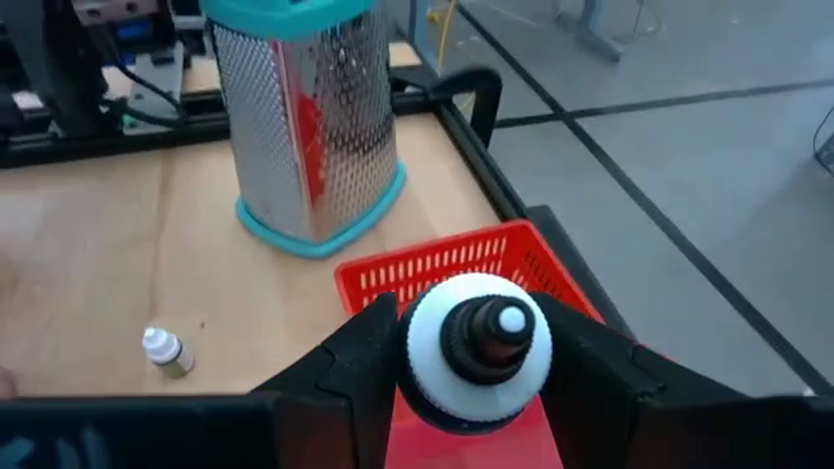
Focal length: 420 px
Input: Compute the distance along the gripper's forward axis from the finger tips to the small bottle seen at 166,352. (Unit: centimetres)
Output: 12.0 cm forward.
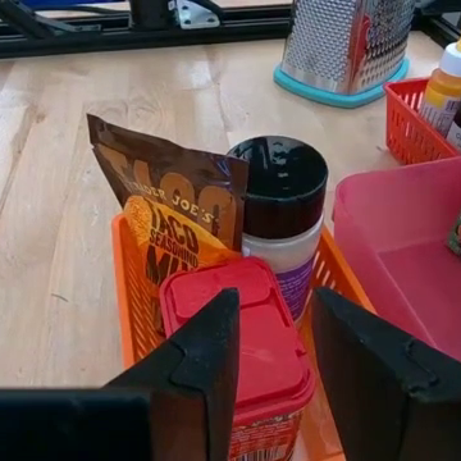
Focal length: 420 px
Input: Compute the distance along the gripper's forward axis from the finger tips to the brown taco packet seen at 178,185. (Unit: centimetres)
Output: 6.9 cm forward.
